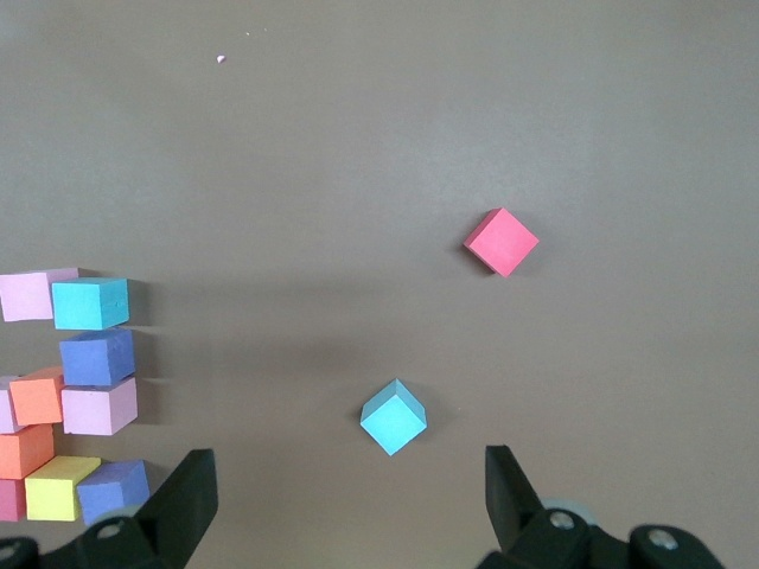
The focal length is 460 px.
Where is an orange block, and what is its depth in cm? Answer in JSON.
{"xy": [25, 449], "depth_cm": 60.6}
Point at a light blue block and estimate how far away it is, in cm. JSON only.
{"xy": [394, 417], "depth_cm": 57.3}
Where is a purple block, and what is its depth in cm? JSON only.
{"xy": [25, 291], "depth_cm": 56.1}
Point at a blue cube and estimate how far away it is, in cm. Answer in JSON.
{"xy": [88, 302], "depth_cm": 56.1}
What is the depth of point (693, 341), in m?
0.605
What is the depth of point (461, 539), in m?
0.655
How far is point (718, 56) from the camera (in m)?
0.555
